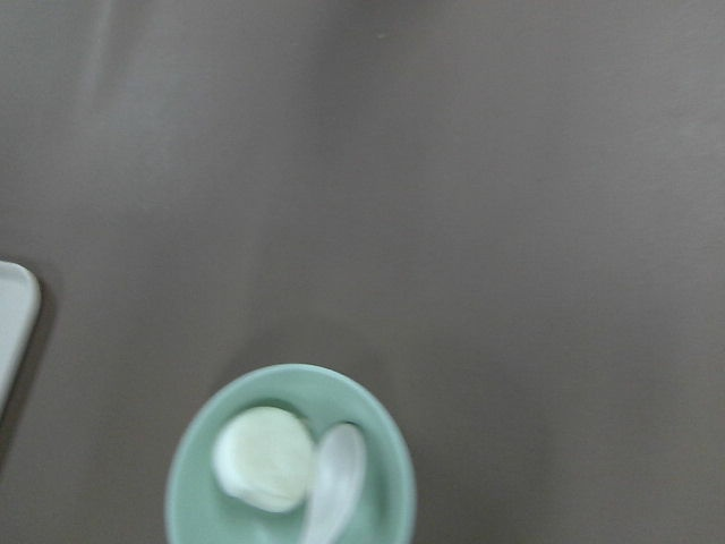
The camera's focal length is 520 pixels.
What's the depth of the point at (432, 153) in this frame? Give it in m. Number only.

0.359

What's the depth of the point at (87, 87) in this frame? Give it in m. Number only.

0.470

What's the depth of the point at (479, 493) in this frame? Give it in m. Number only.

0.292

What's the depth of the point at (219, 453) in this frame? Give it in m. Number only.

0.294

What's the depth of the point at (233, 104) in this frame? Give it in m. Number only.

0.418

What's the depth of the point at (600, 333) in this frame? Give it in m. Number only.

0.298

